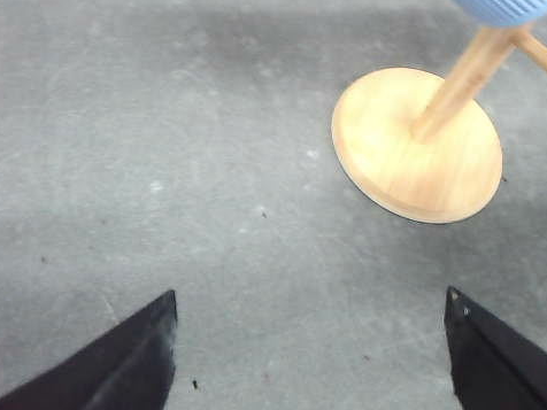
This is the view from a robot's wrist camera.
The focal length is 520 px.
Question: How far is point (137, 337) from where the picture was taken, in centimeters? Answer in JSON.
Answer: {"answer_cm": 10.5}

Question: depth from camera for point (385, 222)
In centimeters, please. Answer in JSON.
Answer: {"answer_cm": 40.4}

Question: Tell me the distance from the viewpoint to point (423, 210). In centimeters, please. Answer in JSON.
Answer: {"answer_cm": 40.4}

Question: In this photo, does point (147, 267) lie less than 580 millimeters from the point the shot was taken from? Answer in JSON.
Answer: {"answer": true}

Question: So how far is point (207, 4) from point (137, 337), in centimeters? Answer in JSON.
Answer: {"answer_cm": 42.9}

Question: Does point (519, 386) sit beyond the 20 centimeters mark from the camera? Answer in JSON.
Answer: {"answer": false}

